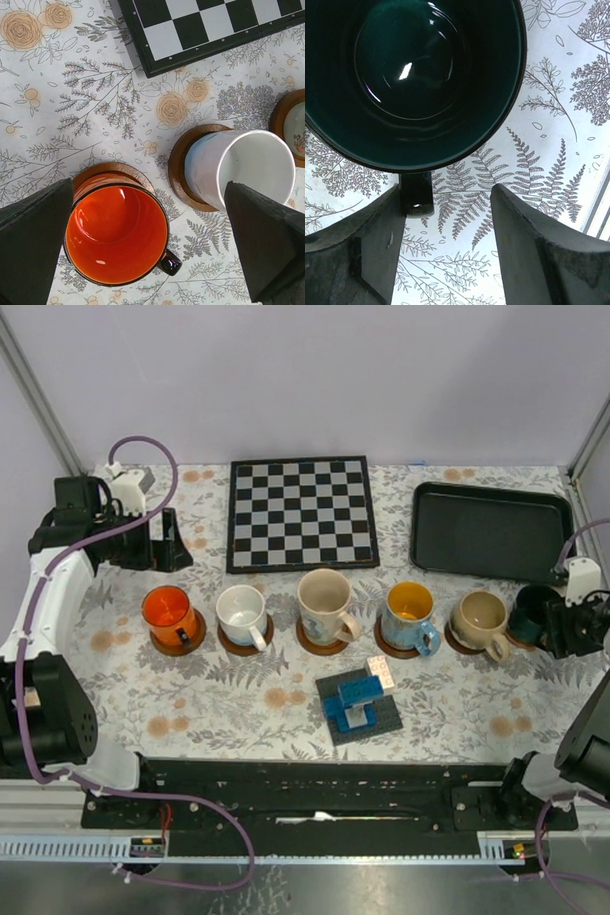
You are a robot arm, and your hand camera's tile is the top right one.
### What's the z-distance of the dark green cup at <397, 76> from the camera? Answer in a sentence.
The z-distance from the camera to the dark green cup at <397, 76> is 6.6 inches.

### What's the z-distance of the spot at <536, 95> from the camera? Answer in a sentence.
The z-distance from the camera to the spot at <536, 95> is 7.8 inches.

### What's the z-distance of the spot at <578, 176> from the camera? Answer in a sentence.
The z-distance from the camera to the spot at <578, 176> is 8.5 inches.

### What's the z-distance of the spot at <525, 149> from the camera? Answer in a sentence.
The z-distance from the camera to the spot at <525, 149> is 8.1 inches.

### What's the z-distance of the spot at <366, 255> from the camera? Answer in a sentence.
The z-distance from the camera to the spot at <366, 255> is 3.1 inches.

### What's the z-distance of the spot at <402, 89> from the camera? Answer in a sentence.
The z-distance from the camera to the spot at <402, 89> is 6.7 inches.

